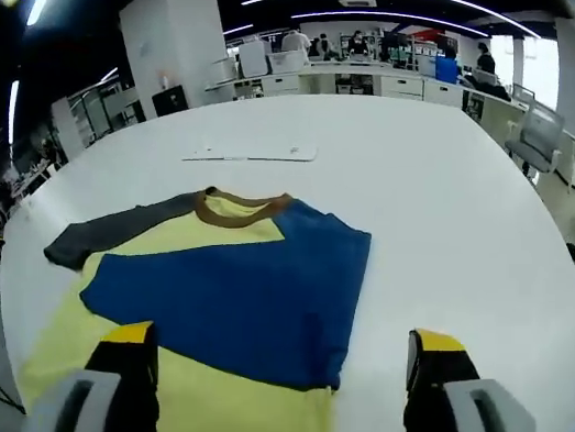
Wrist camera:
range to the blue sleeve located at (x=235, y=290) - 7.8 inches
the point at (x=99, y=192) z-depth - 17.7 inches
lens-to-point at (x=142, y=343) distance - 2.9 inches
